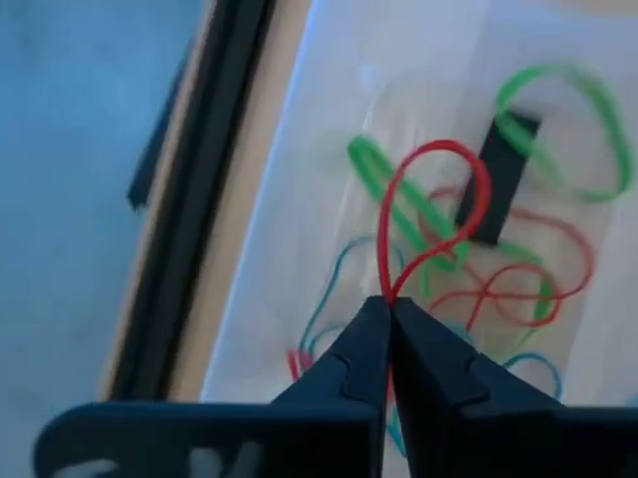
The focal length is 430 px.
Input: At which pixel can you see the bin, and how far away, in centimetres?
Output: (x=320, y=120), 20.7 cm
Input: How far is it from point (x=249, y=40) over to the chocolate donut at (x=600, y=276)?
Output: Not in this picture
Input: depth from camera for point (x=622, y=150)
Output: About 17.5 cm
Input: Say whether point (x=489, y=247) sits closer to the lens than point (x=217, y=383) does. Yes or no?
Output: Yes
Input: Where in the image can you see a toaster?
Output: Not visible
